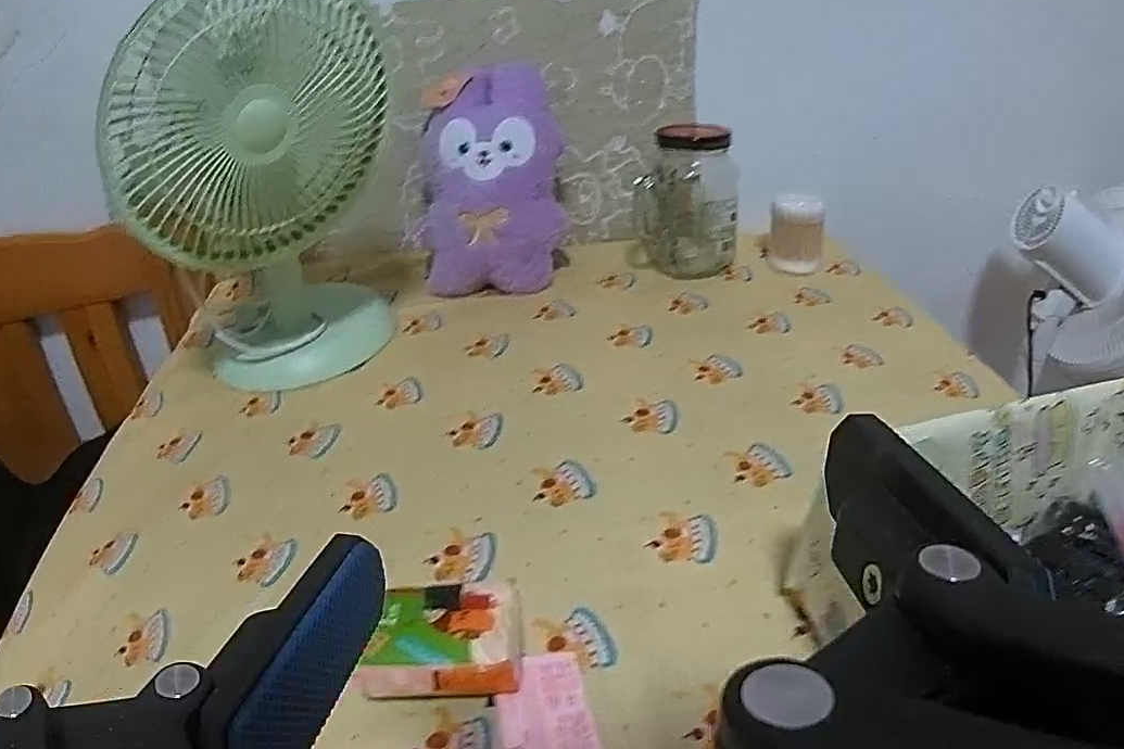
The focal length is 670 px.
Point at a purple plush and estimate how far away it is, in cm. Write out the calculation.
Location: (493, 181)
Opposite edges: (425, 183), (556, 176)
Size in the image = √((556 − 425)² + (183 − 176)²) = 131 px
Actual size ≈ 12.5 cm
Depth = focal length × actual size / size in the image = 670 × 12.5 / 131 = 63.9 cm
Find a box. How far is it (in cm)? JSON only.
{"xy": [1052, 453], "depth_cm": 29.2}
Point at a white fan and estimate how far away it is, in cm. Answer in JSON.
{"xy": [1118, 279], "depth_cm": 68.5}
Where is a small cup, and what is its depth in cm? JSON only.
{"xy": [797, 236], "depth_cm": 65.2}
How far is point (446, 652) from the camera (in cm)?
24.8
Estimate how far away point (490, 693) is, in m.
0.252
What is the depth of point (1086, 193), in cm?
85.6
